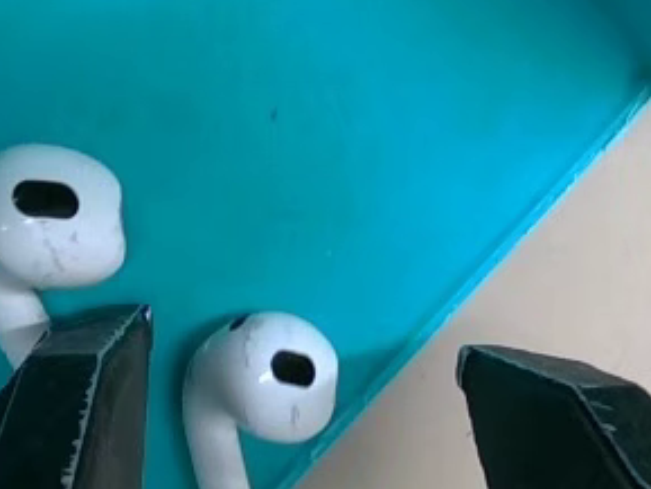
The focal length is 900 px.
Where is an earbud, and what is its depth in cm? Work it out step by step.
Pixel: (262, 379)
Endpoints: (198, 480), (306, 323)
Size in the image = √((306 − 198)² + (480 − 323)²) = 191 px
Real size ≈ 2.3 cm
Depth = focal length × real size ÷ size in the image = 900 × 2.3 ÷ 191 = 10.8 cm
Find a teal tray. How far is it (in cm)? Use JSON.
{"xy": [345, 14], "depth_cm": 10.1}
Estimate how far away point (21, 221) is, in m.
0.087
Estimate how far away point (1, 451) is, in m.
0.074
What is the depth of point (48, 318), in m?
0.102
